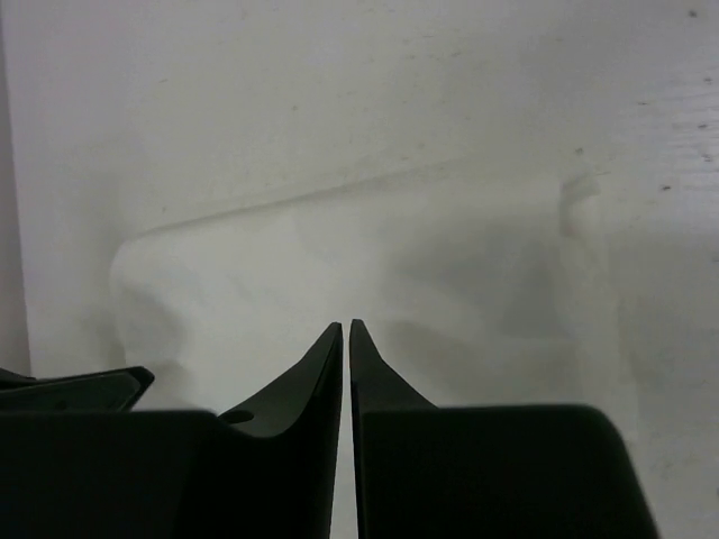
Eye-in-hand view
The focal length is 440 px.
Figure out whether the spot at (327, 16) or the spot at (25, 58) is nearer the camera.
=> It's the spot at (327, 16).
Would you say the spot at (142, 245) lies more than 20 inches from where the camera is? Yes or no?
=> No.
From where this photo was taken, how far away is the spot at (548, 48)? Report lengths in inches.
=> About 5.8 inches from the camera.
